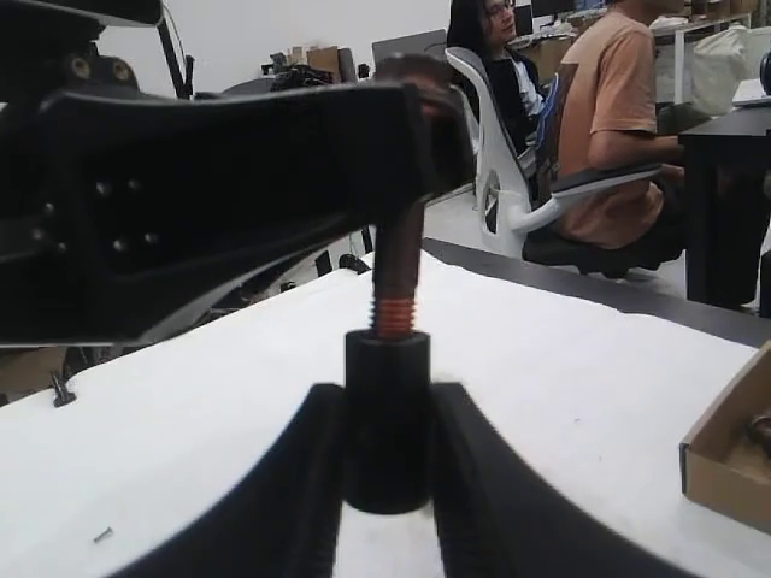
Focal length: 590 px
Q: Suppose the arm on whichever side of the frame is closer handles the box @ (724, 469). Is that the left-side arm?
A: no
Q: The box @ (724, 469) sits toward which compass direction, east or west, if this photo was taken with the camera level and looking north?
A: east
